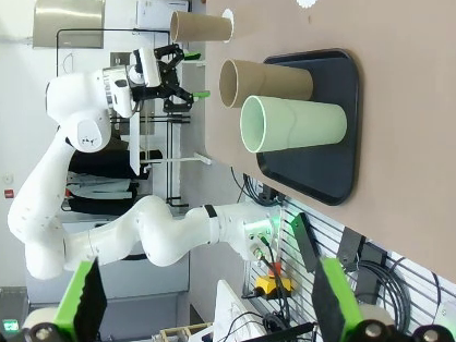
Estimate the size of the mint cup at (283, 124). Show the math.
Physical size ~ 17.6 cm
Opposite edges: (240, 124), (346, 124)
Apparent size = 346 - 240 = 106 px
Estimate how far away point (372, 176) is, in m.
0.549
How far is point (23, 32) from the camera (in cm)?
404.1
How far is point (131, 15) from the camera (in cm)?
426.0
